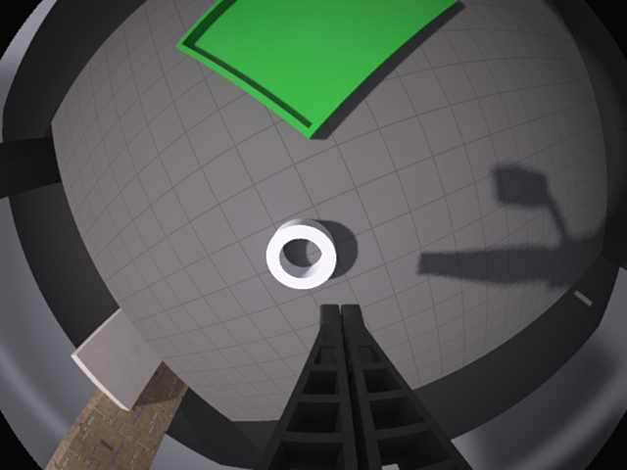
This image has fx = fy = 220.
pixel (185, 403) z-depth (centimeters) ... 170.7
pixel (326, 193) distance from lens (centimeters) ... 16.3
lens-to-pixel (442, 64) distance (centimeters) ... 12.4
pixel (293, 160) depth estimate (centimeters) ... 15.6
